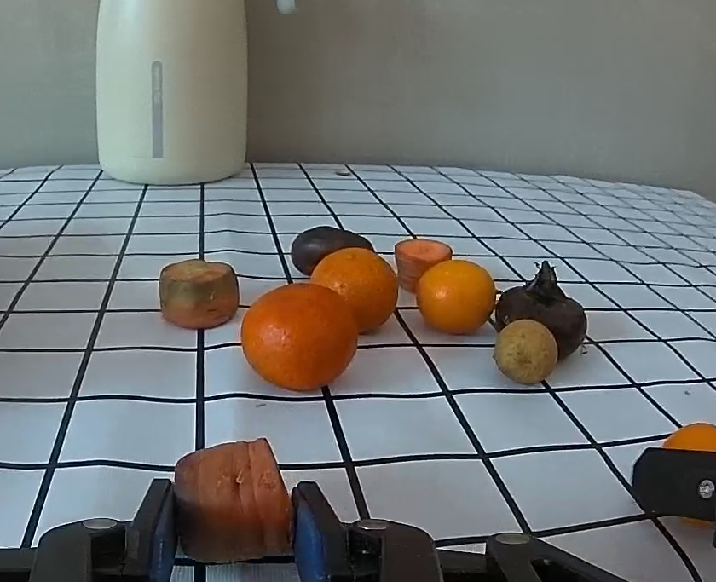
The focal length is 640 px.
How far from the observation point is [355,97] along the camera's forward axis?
630mm

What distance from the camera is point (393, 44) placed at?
2.032 feet

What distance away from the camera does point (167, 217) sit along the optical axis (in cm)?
42.2

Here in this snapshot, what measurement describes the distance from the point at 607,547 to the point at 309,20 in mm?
556

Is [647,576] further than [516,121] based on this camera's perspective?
No

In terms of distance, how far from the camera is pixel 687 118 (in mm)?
722

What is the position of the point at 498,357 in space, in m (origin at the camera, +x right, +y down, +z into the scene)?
(0.056, 0.025, 0.248)

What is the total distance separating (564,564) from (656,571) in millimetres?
98

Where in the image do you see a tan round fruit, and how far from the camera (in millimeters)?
[524,350], 242 millimeters

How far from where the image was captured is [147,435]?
196 mm

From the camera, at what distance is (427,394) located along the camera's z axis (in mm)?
240

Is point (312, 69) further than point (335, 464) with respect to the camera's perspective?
Yes

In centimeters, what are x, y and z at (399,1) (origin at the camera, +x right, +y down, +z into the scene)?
(5.2, -29.4, 60.4)

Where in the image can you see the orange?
(701, 440)

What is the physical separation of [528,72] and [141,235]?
0.475 m

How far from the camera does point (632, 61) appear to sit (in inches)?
26.80

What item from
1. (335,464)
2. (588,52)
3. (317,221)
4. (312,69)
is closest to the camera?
(335,464)

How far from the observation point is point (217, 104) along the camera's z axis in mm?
501

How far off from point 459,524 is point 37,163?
1.868 feet

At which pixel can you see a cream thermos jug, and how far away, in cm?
(173, 37), 46.0 cm
